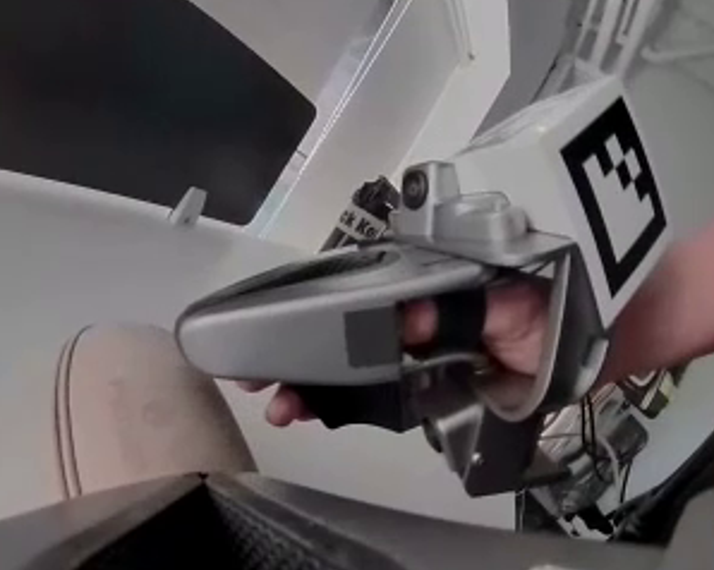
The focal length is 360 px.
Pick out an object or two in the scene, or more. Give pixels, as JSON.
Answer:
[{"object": "case", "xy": [132, 403]}]

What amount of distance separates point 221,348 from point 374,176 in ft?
4.873

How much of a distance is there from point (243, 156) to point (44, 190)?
0.287 m

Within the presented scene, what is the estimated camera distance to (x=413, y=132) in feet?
5.181

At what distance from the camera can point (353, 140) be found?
1189 millimetres

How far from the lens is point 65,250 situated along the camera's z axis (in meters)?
0.234

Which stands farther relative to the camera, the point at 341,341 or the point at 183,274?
the point at 183,274

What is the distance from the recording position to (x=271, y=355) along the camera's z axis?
0.363 feet

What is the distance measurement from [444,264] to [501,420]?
0.070 m

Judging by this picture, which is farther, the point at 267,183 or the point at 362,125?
the point at 362,125

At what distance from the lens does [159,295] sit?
283mm

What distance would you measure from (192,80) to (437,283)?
1.291ft

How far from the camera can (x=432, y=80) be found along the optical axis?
1.443 m

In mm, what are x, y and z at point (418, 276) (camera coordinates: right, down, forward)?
(18, -2, 113)

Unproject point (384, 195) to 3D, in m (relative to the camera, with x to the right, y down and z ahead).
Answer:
(0.052, -0.158, 0.668)

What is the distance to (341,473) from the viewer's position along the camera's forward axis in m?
0.261

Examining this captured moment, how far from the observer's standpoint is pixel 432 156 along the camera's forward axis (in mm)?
1642

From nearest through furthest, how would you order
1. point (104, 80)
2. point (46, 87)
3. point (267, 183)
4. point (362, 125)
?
1. point (46, 87)
2. point (104, 80)
3. point (267, 183)
4. point (362, 125)
